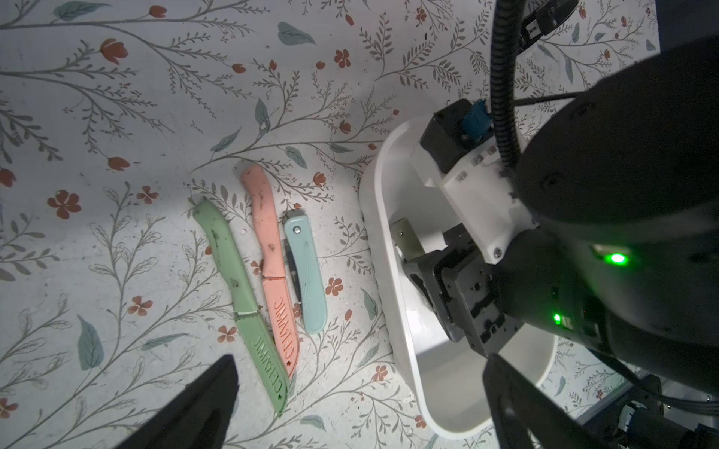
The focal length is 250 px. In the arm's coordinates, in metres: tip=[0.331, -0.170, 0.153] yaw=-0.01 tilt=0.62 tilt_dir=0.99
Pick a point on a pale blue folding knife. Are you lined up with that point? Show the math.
Pale blue folding knife: pixel (305, 271)
Spot straight below the gripper: (304, 294)
Error right in the image ≈ 0.000 m
Error up in the image ≈ 0.019 m
Image right, in the arm's axes = (cos(yaw), sin(yaw)) = (cos(-0.01), sin(-0.01)) = (1.000, -0.010)
Image up, in the arm's axes = (-sin(yaw), cos(yaw)) = (0.010, 1.000)
Move = error right × image right + error up × image up = 0.000 × (1.000, -0.010) + 0.019 × (0.010, 1.000) = (0.000, 0.019) m
New position = tip + move = (0.331, -0.170) + (0.000, 0.019) = (0.331, -0.151) m
Length of the move = √(0.000² + 0.019²) = 0.019 m
Lined up (within 0.02 m)? 0.019 < 0.02, so yes
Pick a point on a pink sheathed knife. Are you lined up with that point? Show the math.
Pink sheathed knife: pixel (272, 264)
Spot straight below the gripper: (304, 294)
Error right in the image ≈ -0.027 m
Error up in the image ≈ 0.025 m
Image right, in the arm's axes = (cos(yaw), sin(yaw)) = (cos(-0.01), sin(-0.01)) = (1.000, -0.010)
Image up, in the arm's axes = (-sin(yaw), cos(yaw)) = (0.010, 1.000)
Move = error right × image right + error up × image up = -0.027 × (1.000, -0.010) + 0.025 × (0.010, 1.000) = (-0.027, 0.025) m
New position = tip + move = (0.331, -0.170) + (-0.027, 0.025) = (0.304, -0.145) m
Length of the move = √((-0.027)² + 0.025²) = 0.037 m
Lined up (within 0.02 m)? 0.037 ≥ 0.02, so no
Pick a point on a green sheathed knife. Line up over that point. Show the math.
Green sheathed knife: pixel (248, 288)
Spot straight below the gripper: (304, 294)
Error right in the image ≈ -0.044 m
Error up in the image ≈ 0.009 m
Image right, in the arm's axes = (cos(yaw), sin(yaw)) = (cos(-0.01), sin(-0.01)) = (1.000, -0.010)
Image up, in the arm's axes = (-sin(yaw), cos(yaw)) = (0.010, 1.000)
Move = error right × image right + error up × image up = -0.044 × (1.000, -0.010) + 0.009 × (0.010, 1.000) = (-0.044, 0.009) m
New position = tip + move = (0.331, -0.170) + (-0.044, 0.009) = (0.287, -0.161) m
Length of the move = √((-0.044)² + 0.009²) = 0.045 m
Lined up before moving (within 0.02 m)? 0.045 ≥ 0.02, so no
